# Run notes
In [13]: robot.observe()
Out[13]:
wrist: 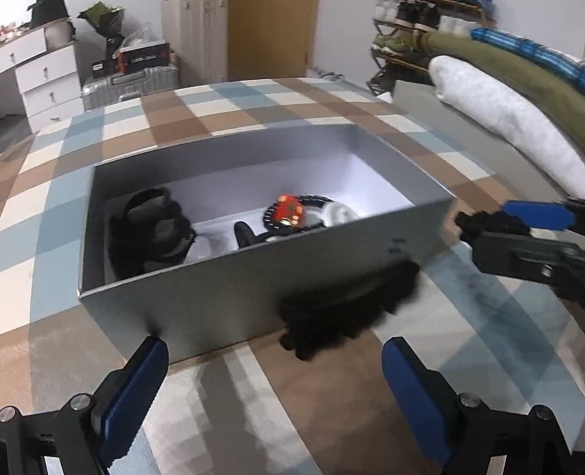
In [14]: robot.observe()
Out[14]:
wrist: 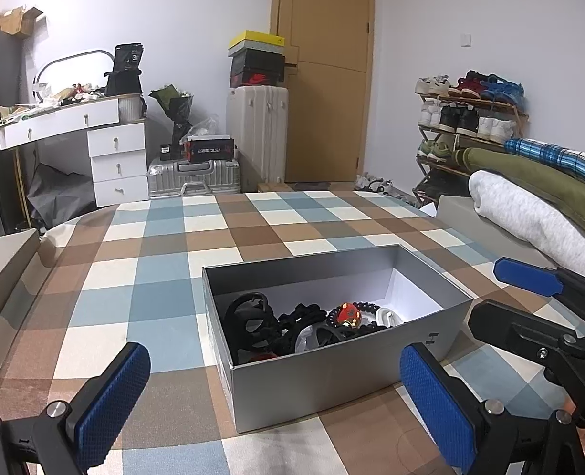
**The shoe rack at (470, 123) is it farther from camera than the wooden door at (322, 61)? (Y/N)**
N

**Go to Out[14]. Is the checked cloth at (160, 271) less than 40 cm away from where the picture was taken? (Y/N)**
Y

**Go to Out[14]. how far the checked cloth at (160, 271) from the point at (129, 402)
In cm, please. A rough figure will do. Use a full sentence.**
The distance from the checked cloth at (160, 271) to the point at (129, 402) is 25 cm.

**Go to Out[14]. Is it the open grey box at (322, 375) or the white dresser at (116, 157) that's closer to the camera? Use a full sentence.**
The open grey box at (322, 375) and the white dresser at (116, 157) differ in depth, and the closer of them is the open grey box.

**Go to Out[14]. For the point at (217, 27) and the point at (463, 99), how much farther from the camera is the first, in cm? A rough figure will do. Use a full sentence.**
The difference in camera distance, the point at (217, 27) minus the point at (463, 99), is 38 cm.

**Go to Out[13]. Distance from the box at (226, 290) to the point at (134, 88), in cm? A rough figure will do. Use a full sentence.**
Going straight from the point at (134, 88) to the box at (226, 290) covers 139 cm.

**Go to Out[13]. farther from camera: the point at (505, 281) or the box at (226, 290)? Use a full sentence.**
For the point at (505, 281) versus the box at (226, 290), the deeper object is the point at (505, 281).

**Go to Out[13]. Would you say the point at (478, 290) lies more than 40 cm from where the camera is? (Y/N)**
N

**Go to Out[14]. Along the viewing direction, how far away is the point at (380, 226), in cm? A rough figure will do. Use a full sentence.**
Measured from the camera, the point at (380, 226) is 49 cm away.

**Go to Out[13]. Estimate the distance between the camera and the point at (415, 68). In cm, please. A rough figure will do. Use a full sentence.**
Looking through the camera, the point at (415, 68) is about 128 cm away.

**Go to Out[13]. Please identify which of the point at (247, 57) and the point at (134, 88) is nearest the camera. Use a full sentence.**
Between the point at (134, 88) and the point at (247, 57), the nearer to the camera turns out to be the point at (134, 88).

